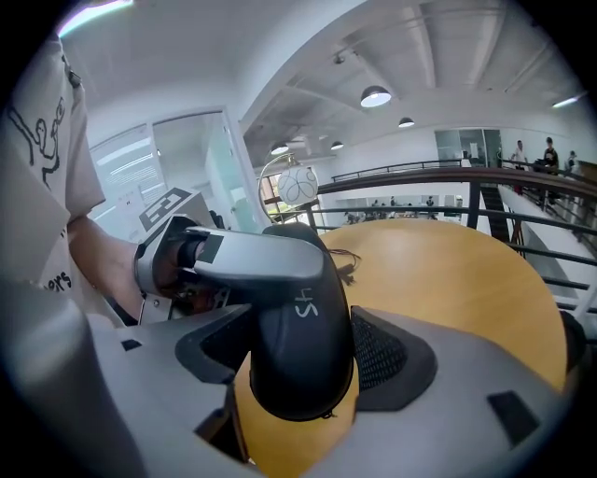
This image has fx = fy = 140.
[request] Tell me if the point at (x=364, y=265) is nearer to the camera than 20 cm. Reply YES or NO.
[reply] NO
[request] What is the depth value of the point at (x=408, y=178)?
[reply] About 68.2 cm from the camera.
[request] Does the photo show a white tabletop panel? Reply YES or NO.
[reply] NO
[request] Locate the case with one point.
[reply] (x=299, y=355)
